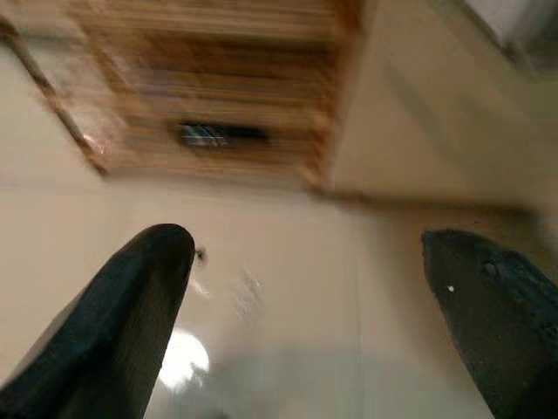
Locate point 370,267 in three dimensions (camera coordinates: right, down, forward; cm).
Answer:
(21.7, 14.6, 82.8)

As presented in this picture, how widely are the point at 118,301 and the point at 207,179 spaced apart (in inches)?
35.49

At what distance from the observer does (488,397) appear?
76mm

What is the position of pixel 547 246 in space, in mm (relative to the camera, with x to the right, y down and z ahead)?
(657, 99, 849)

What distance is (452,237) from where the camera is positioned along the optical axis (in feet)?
0.29

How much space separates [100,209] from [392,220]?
75.2 cm

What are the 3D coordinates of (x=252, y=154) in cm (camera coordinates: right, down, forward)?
(-6.1, -12.2, 83.6)

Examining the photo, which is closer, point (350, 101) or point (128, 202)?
point (350, 101)

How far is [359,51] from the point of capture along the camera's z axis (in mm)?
511

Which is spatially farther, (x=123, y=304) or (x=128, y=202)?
(x=128, y=202)

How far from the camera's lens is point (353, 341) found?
772 mm

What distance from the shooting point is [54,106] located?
769 mm

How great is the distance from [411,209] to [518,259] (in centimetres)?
84.7

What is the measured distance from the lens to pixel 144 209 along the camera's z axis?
913 millimetres

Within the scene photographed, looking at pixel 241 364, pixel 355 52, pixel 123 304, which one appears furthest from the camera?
pixel 241 364

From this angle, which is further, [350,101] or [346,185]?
[346,185]

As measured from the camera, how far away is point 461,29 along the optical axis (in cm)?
44.8

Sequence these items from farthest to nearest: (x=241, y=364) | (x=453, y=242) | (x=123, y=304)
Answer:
1. (x=241, y=364)
2. (x=453, y=242)
3. (x=123, y=304)

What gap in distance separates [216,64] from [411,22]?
43.3 cm

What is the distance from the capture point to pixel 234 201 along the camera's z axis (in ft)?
3.01

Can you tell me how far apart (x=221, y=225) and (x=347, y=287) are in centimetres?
34.1

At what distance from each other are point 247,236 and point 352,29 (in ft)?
1.72

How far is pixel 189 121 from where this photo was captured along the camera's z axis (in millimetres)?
801
